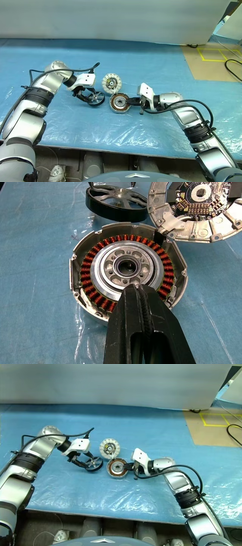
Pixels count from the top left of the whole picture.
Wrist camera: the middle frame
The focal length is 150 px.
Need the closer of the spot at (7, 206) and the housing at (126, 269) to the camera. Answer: the housing at (126, 269)
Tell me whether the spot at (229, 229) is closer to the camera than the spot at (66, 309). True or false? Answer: true
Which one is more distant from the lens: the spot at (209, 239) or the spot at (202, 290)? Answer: the spot at (202, 290)
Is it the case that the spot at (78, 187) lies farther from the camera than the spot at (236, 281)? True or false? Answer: true
